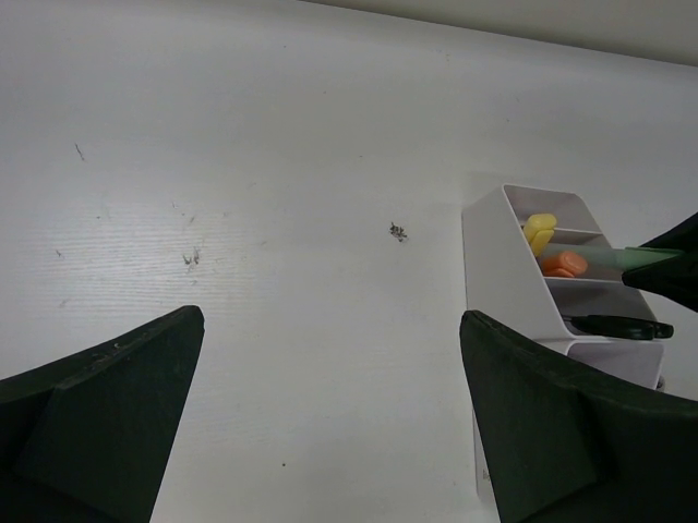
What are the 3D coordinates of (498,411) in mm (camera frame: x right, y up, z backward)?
(41, -38, -112)

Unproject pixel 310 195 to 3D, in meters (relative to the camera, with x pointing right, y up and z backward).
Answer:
(-0.034, 0.070, -0.412)

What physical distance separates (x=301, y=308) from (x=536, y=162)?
1.080ft

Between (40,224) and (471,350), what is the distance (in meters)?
0.361

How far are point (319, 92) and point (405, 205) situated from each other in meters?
0.147

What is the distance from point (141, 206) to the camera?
1.207 feet

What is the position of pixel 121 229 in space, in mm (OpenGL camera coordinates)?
(-190, 33, -360)

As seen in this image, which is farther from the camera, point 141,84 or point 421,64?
point 421,64

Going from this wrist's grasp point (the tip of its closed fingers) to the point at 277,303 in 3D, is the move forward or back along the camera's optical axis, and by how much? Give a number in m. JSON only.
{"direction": "forward", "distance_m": 0.234}

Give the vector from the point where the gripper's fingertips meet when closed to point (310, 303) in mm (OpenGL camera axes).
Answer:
(-26, -16, -242)

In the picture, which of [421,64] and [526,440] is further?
[421,64]

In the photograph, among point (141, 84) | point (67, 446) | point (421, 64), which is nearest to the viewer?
point (67, 446)

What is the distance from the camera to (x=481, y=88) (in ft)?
1.636

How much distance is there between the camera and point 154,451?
11.4cm

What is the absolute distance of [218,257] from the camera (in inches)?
14.86

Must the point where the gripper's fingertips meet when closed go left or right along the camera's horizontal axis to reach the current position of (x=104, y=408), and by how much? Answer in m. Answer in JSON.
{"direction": "left", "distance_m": 0.046}

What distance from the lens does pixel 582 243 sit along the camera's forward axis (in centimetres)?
39.5

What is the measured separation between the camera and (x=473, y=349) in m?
0.135

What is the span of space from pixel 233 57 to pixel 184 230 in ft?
0.605

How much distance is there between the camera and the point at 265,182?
0.403 meters

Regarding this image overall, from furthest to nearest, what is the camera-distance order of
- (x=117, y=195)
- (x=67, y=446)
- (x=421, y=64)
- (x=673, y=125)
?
(x=673, y=125) → (x=421, y=64) → (x=117, y=195) → (x=67, y=446)

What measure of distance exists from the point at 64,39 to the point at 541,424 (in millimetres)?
475

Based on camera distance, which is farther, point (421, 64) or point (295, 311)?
point (421, 64)

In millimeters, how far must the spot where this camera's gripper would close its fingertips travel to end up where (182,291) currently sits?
252

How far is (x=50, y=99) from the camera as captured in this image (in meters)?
0.365

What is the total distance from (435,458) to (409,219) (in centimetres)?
23.1

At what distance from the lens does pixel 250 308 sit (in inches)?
14.79
